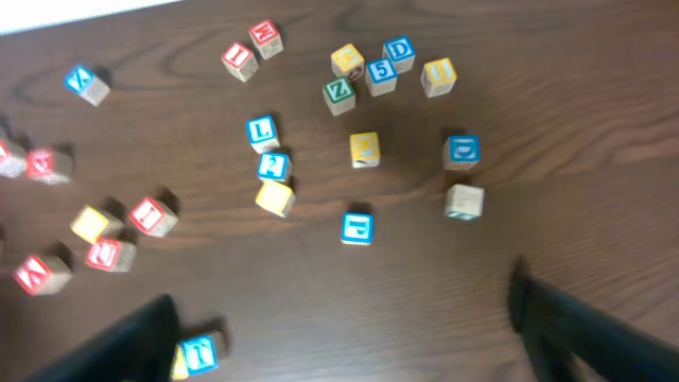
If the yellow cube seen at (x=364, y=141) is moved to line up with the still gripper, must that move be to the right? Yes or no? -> No.
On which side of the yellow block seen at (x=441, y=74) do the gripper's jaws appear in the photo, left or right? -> Left.
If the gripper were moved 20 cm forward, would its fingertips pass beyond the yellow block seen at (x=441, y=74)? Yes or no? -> No.
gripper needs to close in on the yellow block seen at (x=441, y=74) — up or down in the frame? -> Up.
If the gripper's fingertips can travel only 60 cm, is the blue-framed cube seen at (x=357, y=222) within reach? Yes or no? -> Yes.
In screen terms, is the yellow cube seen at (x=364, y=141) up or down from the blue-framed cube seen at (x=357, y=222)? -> Up.
